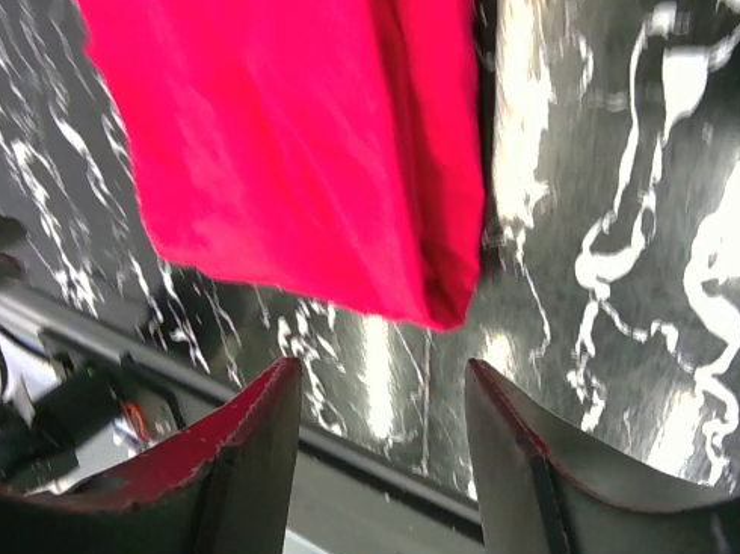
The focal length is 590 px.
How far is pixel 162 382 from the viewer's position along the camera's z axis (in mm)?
521

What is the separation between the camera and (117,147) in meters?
0.38

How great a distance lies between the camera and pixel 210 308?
41.2cm

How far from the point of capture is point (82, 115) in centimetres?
38.0

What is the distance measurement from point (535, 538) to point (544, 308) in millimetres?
184

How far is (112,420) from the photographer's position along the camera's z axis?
0.56 meters

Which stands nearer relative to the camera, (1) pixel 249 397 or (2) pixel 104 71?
(1) pixel 249 397

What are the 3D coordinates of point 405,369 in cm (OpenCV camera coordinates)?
(2.0, 5.1, 32.8)

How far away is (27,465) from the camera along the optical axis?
1.583ft

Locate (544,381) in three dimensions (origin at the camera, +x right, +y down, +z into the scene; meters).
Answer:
(0.082, 0.049, 0.275)

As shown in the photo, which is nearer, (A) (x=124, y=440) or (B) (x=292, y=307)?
(B) (x=292, y=307)

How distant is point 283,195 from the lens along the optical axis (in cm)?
26.2

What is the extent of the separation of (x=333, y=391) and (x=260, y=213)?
0.15 m

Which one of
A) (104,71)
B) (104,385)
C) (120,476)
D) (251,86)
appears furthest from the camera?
(104,385)

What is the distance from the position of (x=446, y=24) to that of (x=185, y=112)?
0.457 ft

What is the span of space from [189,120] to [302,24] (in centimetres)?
9.4

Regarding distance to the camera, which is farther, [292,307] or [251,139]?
[292,307]

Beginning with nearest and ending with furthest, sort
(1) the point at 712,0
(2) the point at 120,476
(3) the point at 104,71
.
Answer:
(2) the point at 120,476 < (1) the point at 712,0 < (3) the point at 104,71

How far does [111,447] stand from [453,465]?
0.48 m

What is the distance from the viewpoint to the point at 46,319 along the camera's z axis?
60.0cm

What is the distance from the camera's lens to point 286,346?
383mm

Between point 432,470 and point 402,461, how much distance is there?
0.072 feet

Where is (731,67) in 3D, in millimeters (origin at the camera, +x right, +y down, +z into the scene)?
(108, -63, 173)
